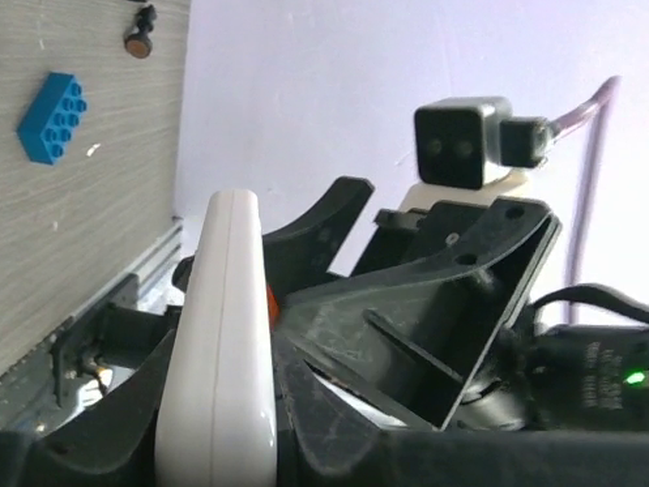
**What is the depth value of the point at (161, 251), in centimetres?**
77cm

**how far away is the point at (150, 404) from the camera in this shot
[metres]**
0.09m

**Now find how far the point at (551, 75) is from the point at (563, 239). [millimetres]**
221mm

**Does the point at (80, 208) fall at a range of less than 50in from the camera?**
yes

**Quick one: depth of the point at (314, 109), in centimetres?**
79cm

